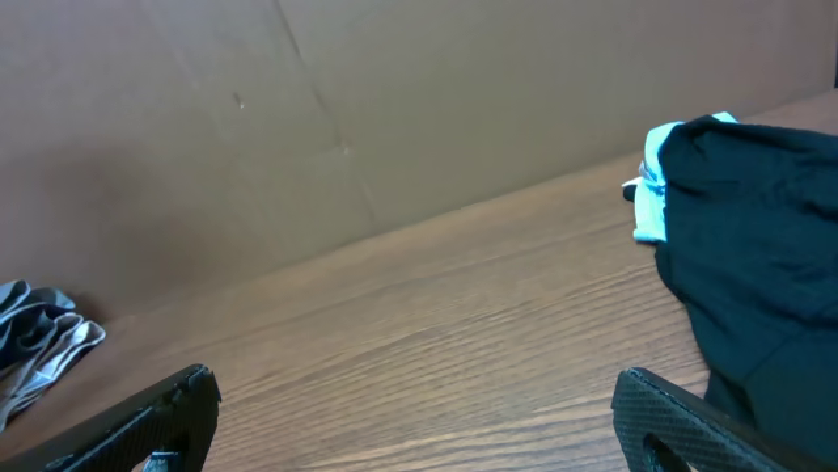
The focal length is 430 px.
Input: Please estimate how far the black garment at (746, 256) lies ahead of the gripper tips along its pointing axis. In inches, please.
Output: Roughly 7.8 in
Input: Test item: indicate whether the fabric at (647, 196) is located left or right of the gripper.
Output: Right
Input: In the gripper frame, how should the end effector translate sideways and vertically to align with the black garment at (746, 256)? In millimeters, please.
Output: 236 mm to the right, then 68 mm down
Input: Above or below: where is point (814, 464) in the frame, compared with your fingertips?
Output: Below
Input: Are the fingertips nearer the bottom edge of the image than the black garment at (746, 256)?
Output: Yes
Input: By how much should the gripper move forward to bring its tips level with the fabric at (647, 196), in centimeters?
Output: Roughly 36.3 cm
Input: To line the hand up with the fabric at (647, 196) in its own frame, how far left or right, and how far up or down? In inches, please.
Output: 9.8 in to the right, then 3.2 in down
